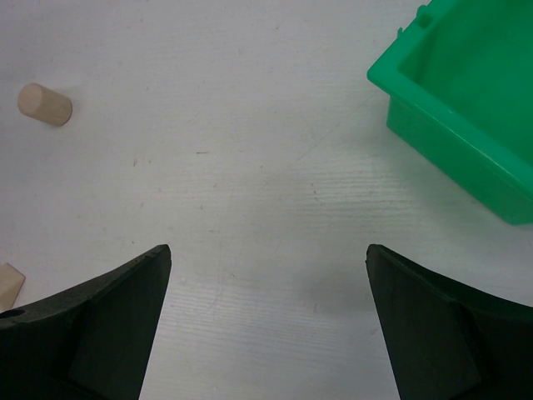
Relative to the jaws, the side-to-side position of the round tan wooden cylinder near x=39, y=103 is 19.4 cm to the left.
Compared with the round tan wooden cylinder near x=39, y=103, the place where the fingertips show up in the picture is lower.
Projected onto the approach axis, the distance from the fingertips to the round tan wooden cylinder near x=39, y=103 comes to 15.6 cm.
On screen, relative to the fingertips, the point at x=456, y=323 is lower.
